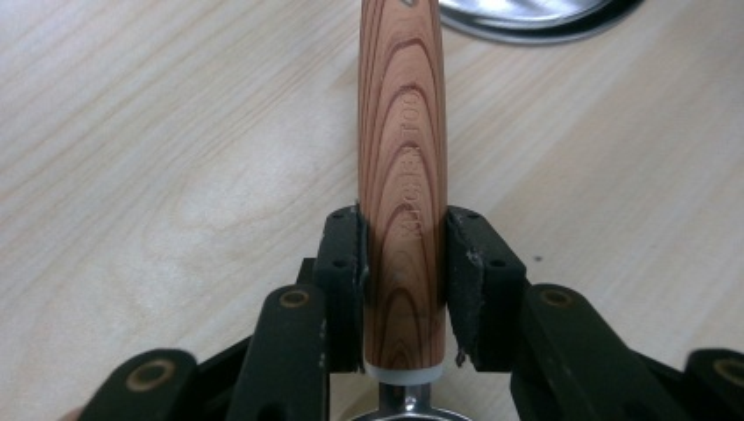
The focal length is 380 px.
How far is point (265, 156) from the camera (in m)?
0.13
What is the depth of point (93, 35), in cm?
12.7
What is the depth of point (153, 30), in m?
0.13
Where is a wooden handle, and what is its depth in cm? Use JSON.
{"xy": [400, 158], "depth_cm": 7.7}
